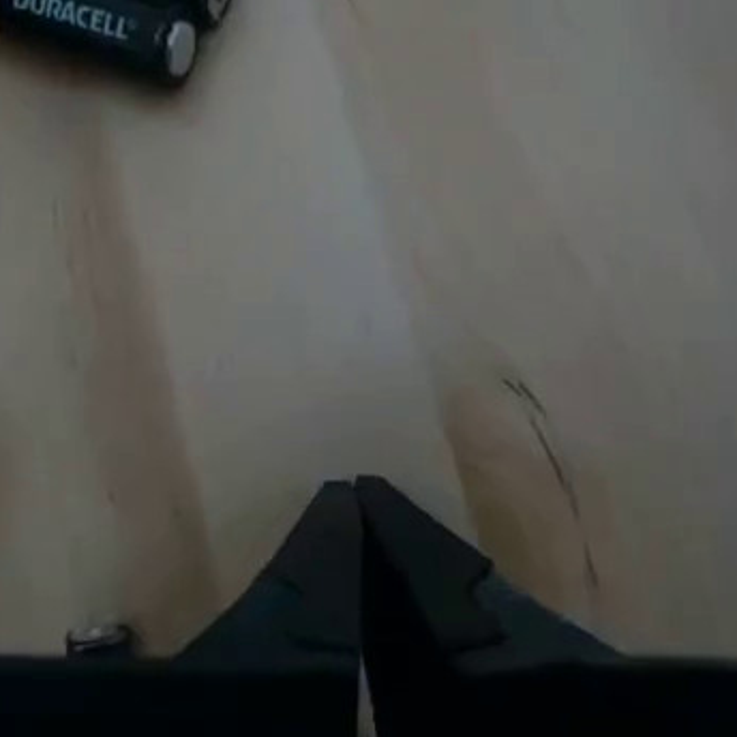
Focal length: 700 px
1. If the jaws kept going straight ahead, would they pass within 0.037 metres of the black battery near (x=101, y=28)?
No.
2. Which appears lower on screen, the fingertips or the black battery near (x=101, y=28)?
The fingertips.
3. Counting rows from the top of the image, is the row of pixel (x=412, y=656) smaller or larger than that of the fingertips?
Larger.
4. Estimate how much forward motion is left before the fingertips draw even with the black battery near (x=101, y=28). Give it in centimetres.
About 2.2 centimetres.
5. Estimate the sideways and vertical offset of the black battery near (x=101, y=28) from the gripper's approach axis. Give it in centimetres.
3.8 centimetres to the left, 6.9 centimetres up.
